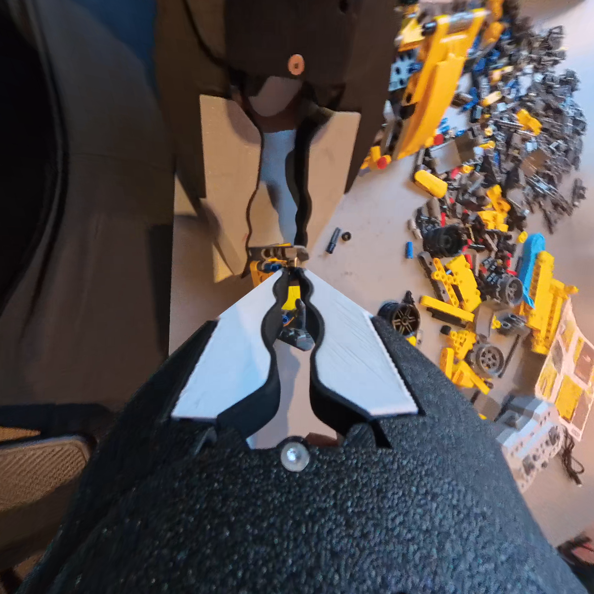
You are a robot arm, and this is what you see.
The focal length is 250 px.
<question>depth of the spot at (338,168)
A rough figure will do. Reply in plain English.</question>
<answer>The estimated depth of the spot at (338,168) from the camera is 13 cm.</answer>
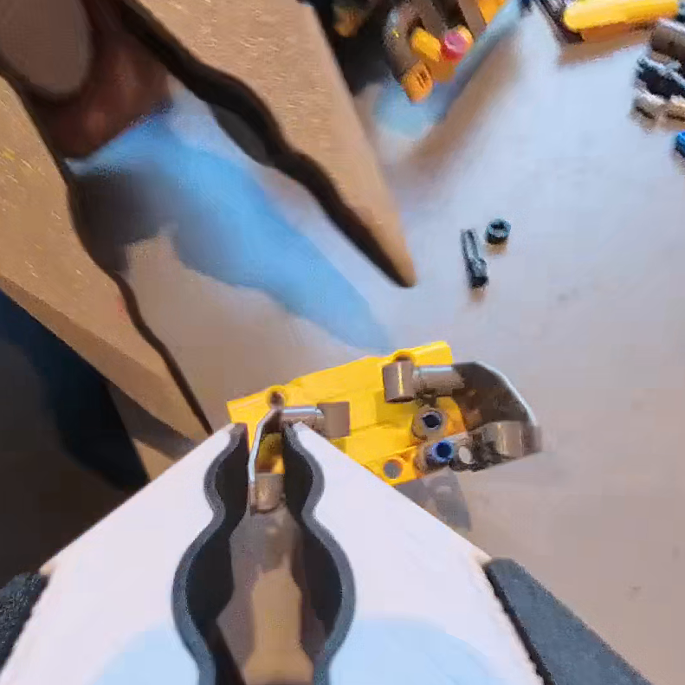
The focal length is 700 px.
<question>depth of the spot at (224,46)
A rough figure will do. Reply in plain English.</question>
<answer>The estimated depth of the spot at (224,46) from the camera is 17 cm.</answer>
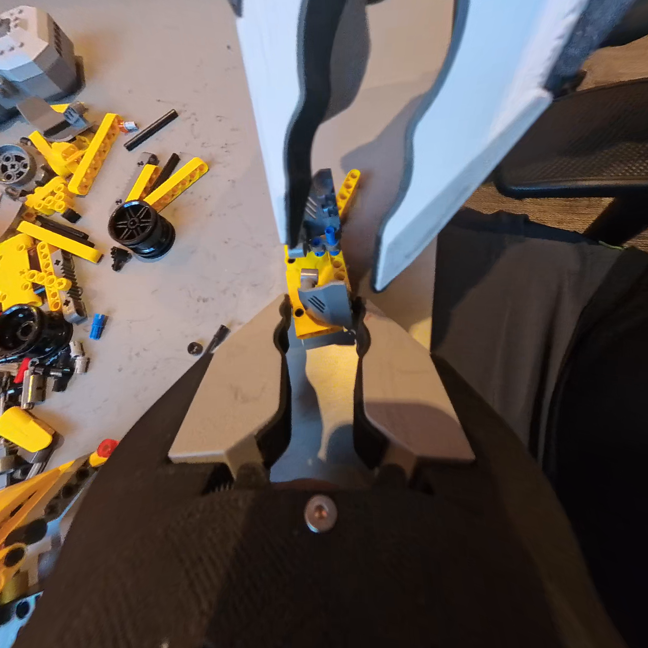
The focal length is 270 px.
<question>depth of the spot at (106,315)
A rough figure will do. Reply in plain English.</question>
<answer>The estimated depth of the spot at (106,315) from the camera is 17 cm.</answer>
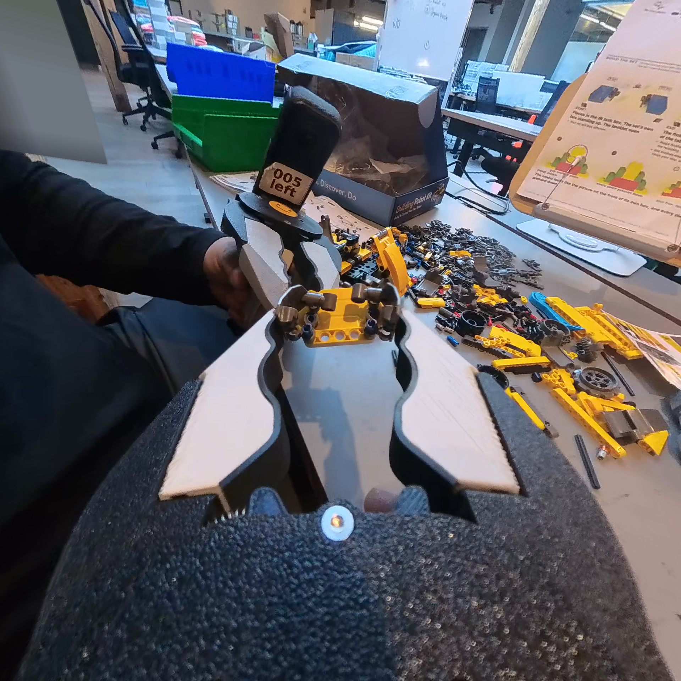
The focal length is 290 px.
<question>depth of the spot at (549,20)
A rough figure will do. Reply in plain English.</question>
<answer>The estimated depth of the spot at (549,20) from the camera is 491 cm.</answer>
